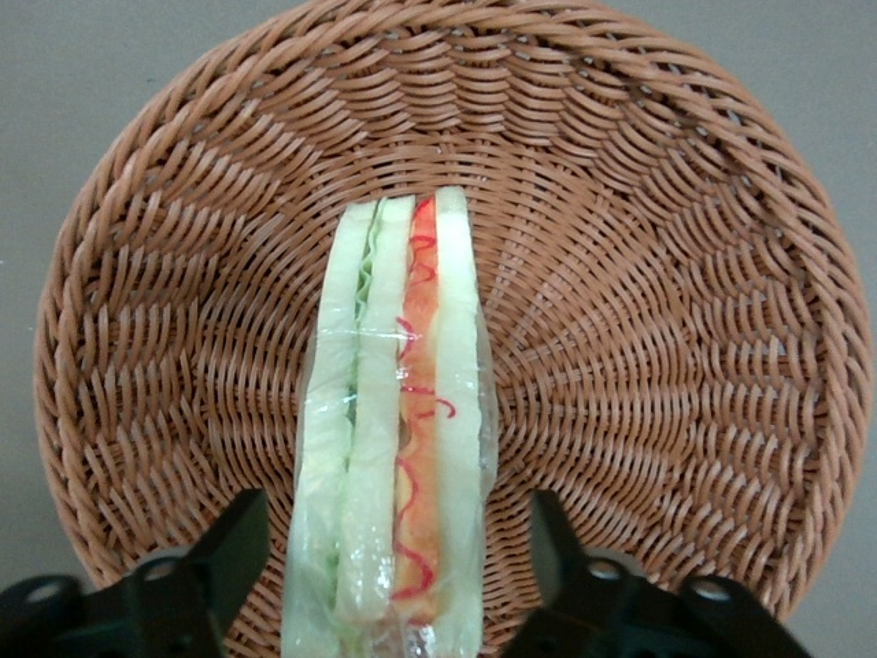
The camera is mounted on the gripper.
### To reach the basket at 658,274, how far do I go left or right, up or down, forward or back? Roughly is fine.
Right by 10 centimetres, then up by 7 centimetres, then forward by 7 centimetres

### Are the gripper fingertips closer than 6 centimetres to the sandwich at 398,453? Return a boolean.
True

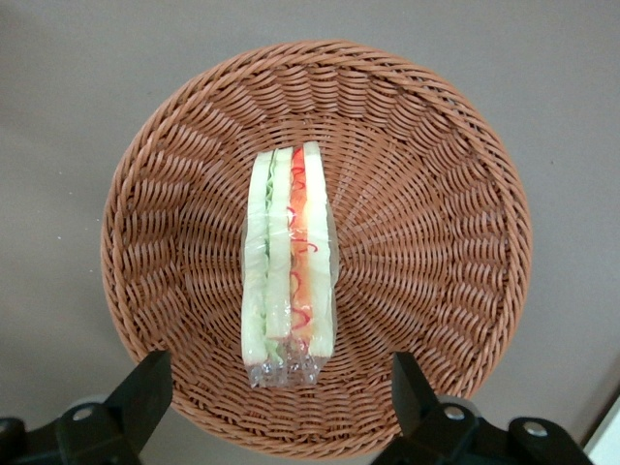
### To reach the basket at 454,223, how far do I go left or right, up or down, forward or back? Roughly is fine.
Right by 12 centimetres, then up by 4 centimetres, then forward by 13 centimetres

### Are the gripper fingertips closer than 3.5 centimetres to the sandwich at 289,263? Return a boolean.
False

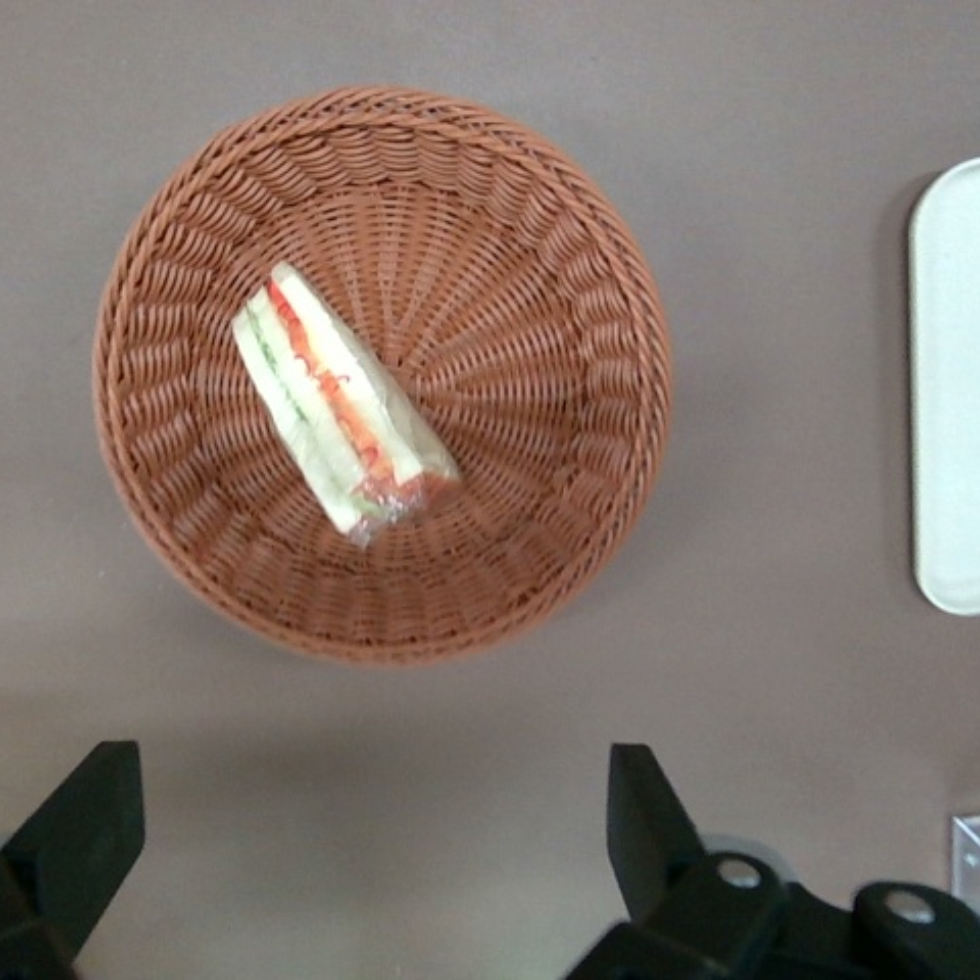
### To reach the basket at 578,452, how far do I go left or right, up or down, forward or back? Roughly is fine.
Right by 9 centimetres, then up by 3 centimetres, then forward by 29 centimetres

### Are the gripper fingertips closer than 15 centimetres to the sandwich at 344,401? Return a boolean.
False

